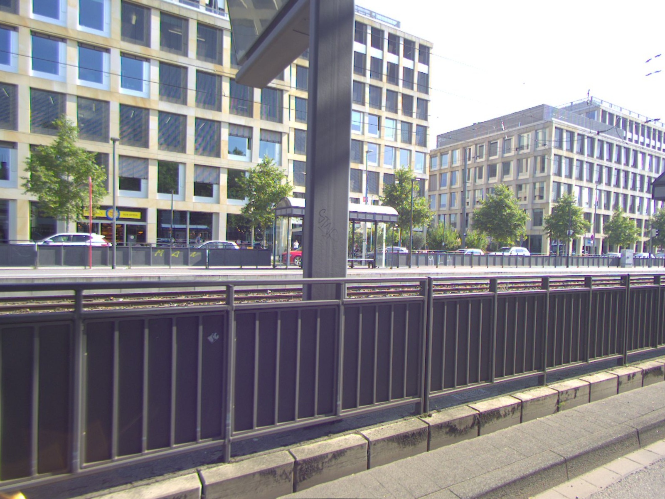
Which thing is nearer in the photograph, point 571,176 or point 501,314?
point 501,314

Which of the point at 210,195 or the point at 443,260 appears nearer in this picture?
the point at 443,260

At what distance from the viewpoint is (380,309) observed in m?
6.54

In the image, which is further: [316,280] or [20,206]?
[20,206]

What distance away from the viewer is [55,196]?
23.3 meters

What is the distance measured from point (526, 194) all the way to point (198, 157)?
48.1 m

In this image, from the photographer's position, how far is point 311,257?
2599 mm

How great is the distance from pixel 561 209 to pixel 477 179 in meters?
21.6

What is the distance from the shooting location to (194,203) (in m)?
33.8

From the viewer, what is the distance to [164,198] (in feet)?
107

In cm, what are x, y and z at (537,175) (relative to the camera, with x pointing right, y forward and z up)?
(2967, 5914, 1029)

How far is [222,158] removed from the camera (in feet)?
115

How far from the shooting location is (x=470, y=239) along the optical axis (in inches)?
1986

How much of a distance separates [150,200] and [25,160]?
32.2 ft

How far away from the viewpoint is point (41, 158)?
23232mm

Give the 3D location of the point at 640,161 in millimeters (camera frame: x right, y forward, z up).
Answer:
(54181, 71622, 14764)

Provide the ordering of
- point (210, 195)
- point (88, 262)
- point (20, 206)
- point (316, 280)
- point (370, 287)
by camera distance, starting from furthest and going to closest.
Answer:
point (210, 195)
point (20, 206)
point (88, 262)
point (370, 287)
point (316, 280)

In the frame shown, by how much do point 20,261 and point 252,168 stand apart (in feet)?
59.5

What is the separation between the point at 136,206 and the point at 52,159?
299 inches

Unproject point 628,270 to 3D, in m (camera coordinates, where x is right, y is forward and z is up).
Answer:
(18.85, 25.86, -1.29)

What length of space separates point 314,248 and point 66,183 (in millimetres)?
26752

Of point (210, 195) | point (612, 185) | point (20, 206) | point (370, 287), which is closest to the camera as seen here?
point (370, 287)

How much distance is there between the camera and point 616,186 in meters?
67.7
